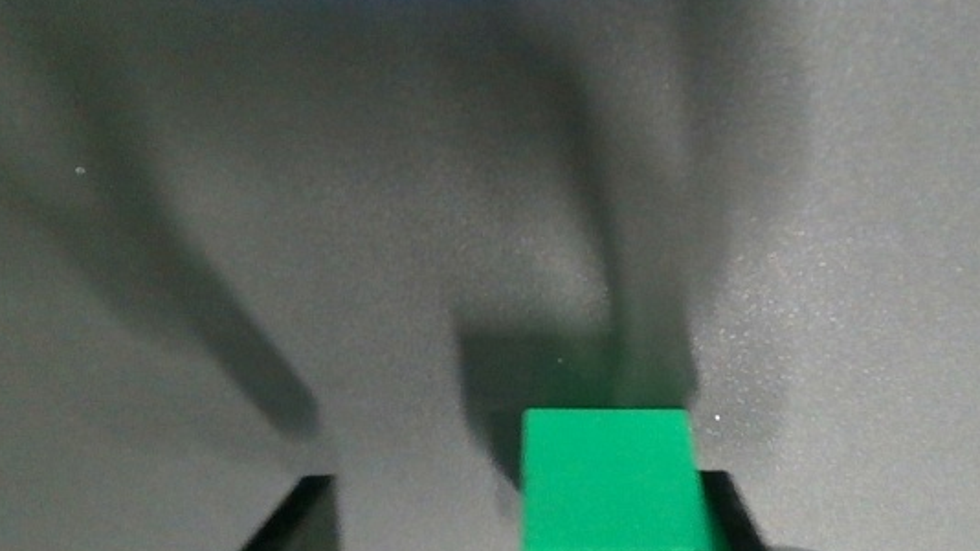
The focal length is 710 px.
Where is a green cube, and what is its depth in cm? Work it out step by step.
Location: (617, 540)
Edges: (523, 528), (709, 528)
Size in the image = 709 - 523 = 186 px
Physical size: about 3.4 cm
Depth = focal length * physical size / size in the image = 710 * 3.4 / 186 = 13.0 cm
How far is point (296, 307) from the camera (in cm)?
13.2
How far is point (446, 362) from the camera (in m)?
0.141
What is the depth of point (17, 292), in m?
0.128
